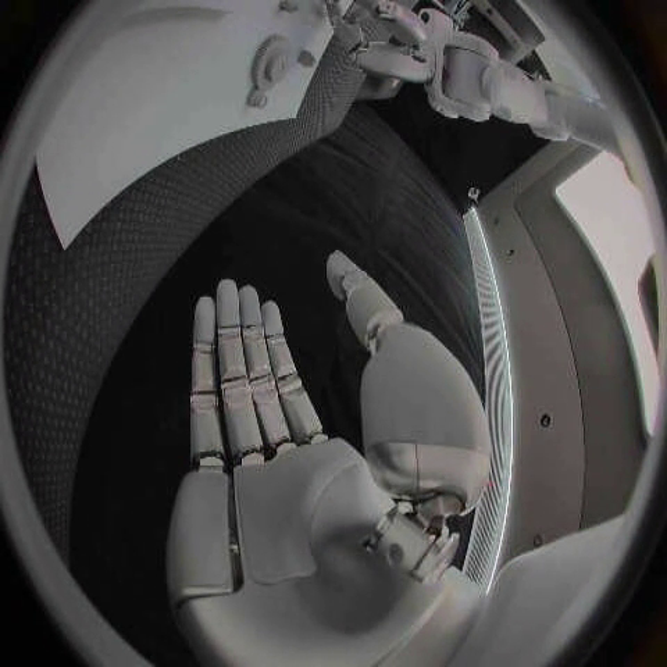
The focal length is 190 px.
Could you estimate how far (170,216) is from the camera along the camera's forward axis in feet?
0.516

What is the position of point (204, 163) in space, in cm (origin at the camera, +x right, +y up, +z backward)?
(-15.0, 16.6, -16.2)

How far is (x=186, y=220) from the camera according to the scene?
0.628 feet

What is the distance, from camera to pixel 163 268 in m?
0.191

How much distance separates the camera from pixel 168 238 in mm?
174

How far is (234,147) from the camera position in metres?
0.194

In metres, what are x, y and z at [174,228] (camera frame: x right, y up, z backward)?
(-0.195, 0.106, -0.176)

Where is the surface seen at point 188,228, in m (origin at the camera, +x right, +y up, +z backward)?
(-0.197, 0.118, -0.205)

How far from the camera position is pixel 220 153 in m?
0.176

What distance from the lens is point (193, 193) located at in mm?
176

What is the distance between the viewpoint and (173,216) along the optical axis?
0.531 feet

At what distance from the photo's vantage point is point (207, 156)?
0.159 metres
